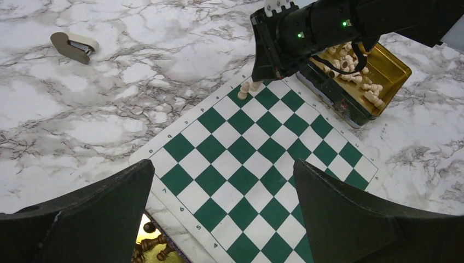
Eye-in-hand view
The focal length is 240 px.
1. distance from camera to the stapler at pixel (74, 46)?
Roughly 15.6 inches from the viewpoint.
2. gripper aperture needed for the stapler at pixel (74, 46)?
1.6 inches or so.
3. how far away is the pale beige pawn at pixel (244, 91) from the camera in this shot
Maybe 16.7 inches.
